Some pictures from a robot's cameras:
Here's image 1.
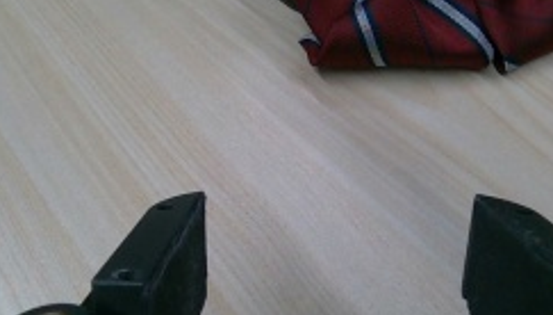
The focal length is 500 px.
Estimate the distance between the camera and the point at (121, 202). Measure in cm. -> That's 17.1 cm.
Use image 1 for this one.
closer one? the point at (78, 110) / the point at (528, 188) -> Pretty sure it's the point at (528, 188).
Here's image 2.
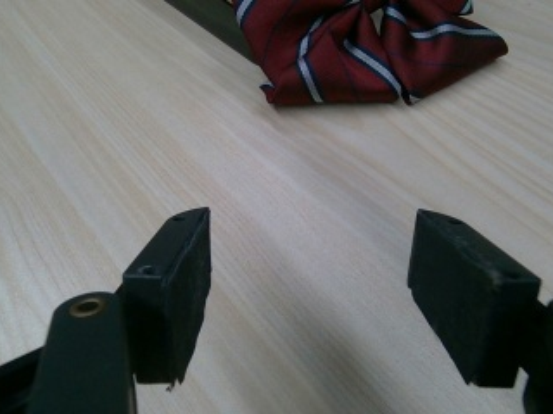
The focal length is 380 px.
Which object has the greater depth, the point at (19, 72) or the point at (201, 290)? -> Farther: the point at (19, 72)
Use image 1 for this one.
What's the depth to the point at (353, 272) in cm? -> The camera is 15.3 cm from the point at (353, 272).
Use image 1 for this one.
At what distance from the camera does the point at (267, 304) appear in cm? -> 14.9 cm from the camera.
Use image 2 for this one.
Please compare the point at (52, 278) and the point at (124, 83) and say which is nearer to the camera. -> The nearer one is the point at (52, 278).
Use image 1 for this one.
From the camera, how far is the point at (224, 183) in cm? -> Around 17.3 cm.
